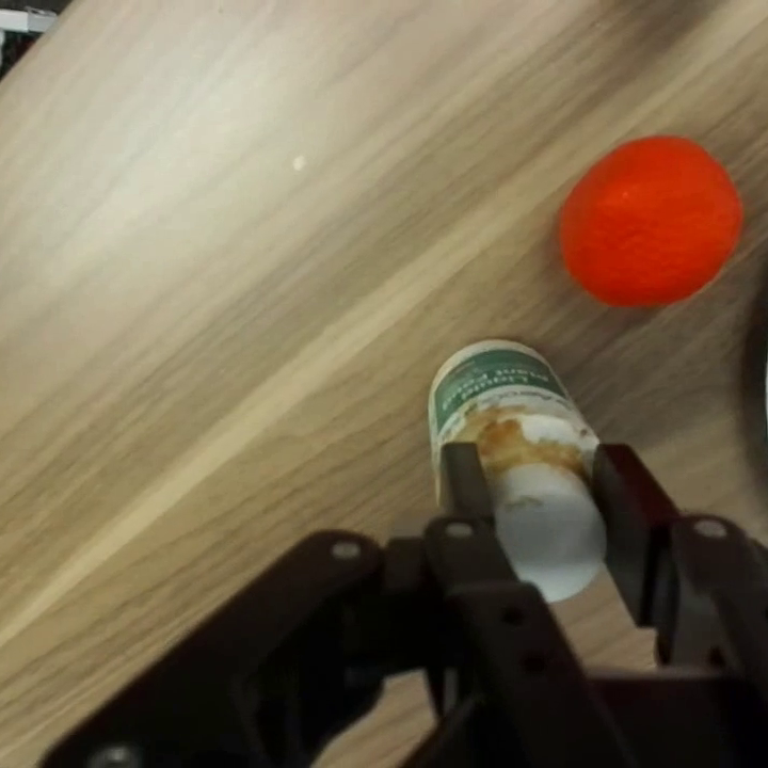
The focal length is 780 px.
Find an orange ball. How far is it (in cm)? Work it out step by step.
Position in the image: (653, 204)
Opposite edges: (593, 167), (707, 282)
Size in the image = √((707 − 593)² + (282 − 167)²) = 162 px
Physical size ≈ 4.1 cm
Depth = focal length × physical size / size in the image = 780 × 4.1 / 162 = 19.7 cm
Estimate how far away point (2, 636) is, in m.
0.294
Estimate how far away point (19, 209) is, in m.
0.242
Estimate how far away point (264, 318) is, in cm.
24.7
